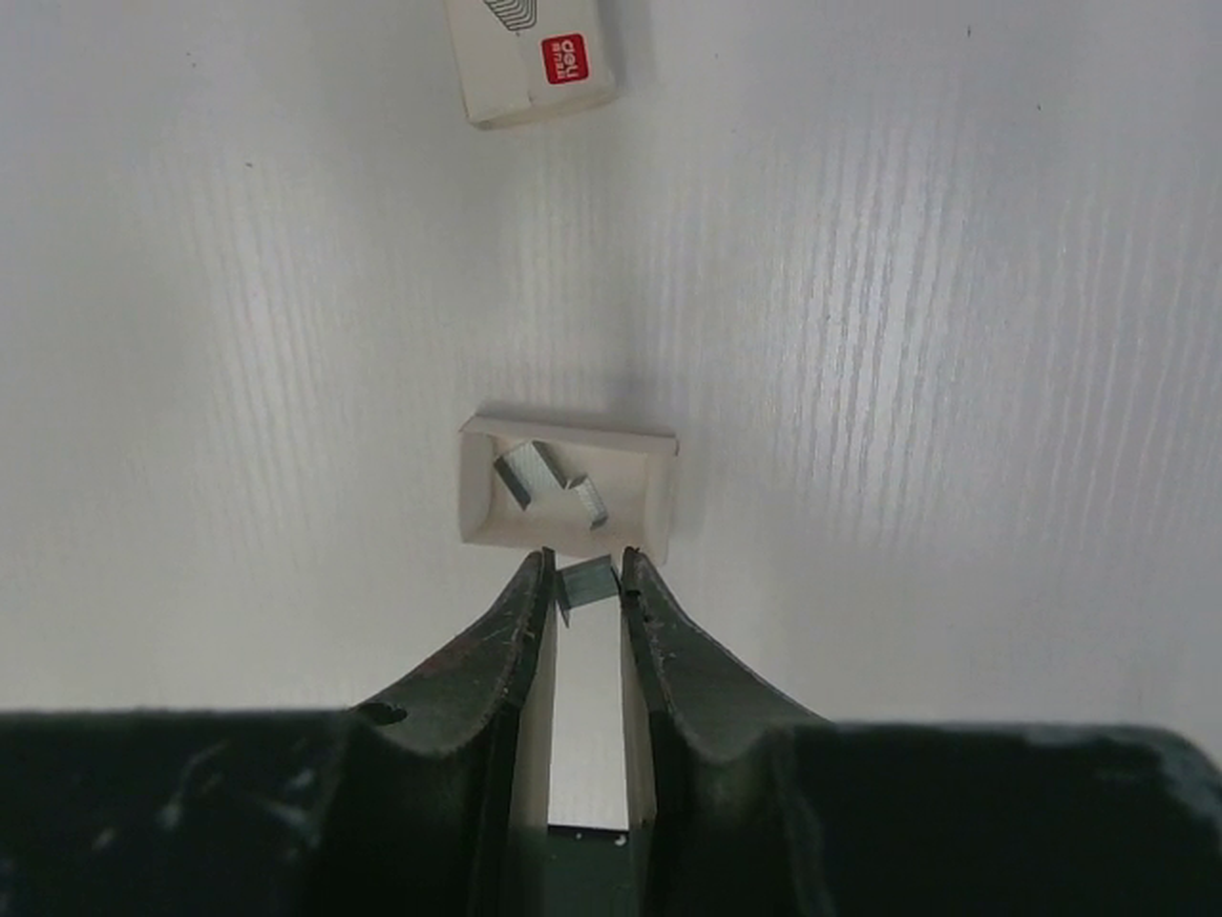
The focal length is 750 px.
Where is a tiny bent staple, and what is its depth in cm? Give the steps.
Position in the image: (527, 469)
Endpoints: (507, 486), (553, 459)
Size in pixels = √((553 - 507)² + (486 - 459)²) = 53 px
Actual size ≈ 1.5 cm
Distance = focal length × actual size / size in pixels = 750 × 1.5 / 53 = 21.2 cm
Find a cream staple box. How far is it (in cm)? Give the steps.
Position in the image: (531, 56)
Endpoints: (459, 66), (602, 38)
Size in pixels = √((602 - 459)² + (66 - 38)²) = 146 px
Actual size ≈ 2.9 cm
Distance = focal length × actual size / size in pixels = 750 × 2.9 / 146 = 14.9 cm
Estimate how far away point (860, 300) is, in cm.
17.3
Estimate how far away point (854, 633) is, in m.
0.20
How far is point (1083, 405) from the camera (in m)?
0.18
